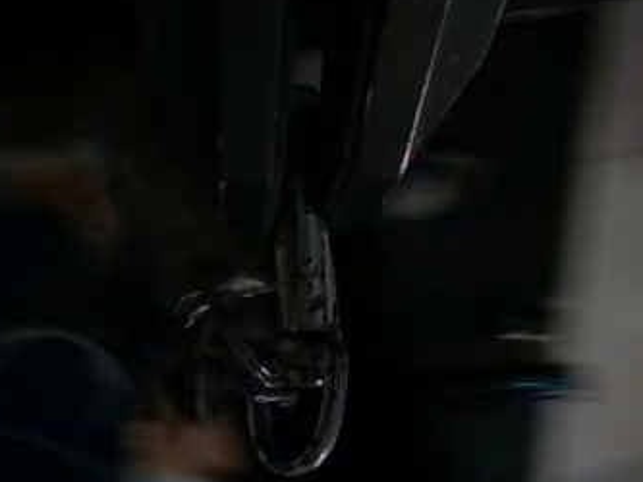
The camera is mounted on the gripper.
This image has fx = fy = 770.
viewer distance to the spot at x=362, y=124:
0.077 m
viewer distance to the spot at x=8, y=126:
0.884 m
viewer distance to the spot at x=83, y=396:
0.836 m
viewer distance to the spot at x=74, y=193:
0.913 m
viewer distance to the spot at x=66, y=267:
0.879 m
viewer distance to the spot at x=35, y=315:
0.829 m
